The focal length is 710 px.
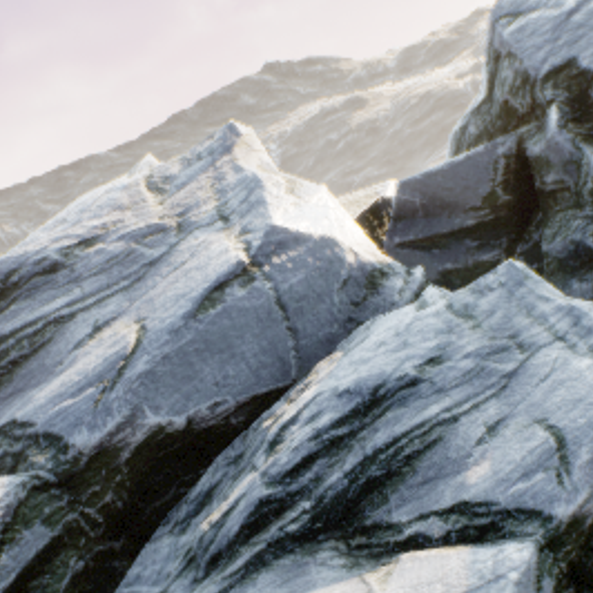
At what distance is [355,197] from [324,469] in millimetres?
10959

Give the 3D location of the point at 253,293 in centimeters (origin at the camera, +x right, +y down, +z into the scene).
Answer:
(-63, 0, 1029)

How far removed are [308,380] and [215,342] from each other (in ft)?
4.65

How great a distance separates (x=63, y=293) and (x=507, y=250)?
826 centimetres

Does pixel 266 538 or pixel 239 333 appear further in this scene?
pixel 239 333

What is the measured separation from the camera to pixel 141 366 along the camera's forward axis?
938 cm

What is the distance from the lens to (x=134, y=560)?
30.9 feet

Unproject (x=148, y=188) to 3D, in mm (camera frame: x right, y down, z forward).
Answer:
(-3287, -2295, 16054)

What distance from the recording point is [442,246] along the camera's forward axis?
14.1m

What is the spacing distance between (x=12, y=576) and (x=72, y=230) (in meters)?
8.50

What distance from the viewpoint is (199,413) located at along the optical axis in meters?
9.28

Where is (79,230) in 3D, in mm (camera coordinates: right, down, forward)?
(-4515, -1286, 14936)

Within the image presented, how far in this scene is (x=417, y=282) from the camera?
1097 centimetres

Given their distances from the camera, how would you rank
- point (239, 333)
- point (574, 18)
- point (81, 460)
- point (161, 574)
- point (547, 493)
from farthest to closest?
1. point (574, 18)
2. point (239, 333)
3. point (81, 460)
4. point (161, 574)
5. point (547, 493)

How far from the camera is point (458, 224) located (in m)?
13.7

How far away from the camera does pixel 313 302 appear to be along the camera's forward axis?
34.3 feet

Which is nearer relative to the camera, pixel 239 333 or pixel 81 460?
pixel 81 460

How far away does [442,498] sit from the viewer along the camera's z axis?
5.99 metres

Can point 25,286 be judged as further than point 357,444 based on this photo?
Yes

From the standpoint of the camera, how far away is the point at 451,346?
25.7 ft

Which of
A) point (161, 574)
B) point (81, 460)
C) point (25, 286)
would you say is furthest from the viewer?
point (25, 286)

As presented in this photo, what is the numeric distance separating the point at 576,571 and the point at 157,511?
6.03 metres

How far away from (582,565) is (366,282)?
6.20m
